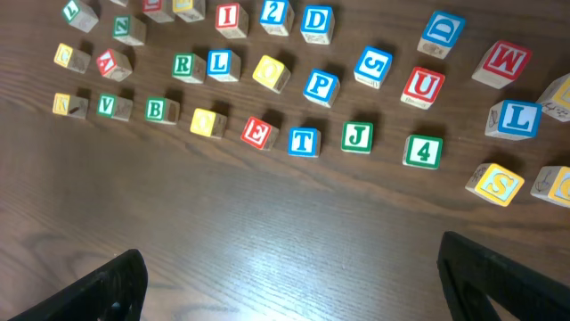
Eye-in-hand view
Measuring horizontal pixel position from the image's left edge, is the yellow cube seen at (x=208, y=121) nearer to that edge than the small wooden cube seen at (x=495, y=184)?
yes
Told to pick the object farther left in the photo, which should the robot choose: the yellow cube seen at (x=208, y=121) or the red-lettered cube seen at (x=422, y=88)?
the yellow cube
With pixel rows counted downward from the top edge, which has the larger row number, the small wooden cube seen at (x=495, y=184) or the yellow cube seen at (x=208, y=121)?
the small wooden cube
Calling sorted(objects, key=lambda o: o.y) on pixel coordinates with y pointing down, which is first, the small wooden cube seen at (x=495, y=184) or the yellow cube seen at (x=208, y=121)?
the yellow cube
